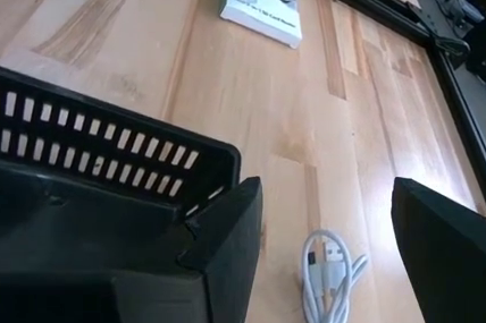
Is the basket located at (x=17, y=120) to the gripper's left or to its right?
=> left
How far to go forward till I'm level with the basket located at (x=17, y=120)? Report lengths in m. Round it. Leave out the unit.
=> 0.06
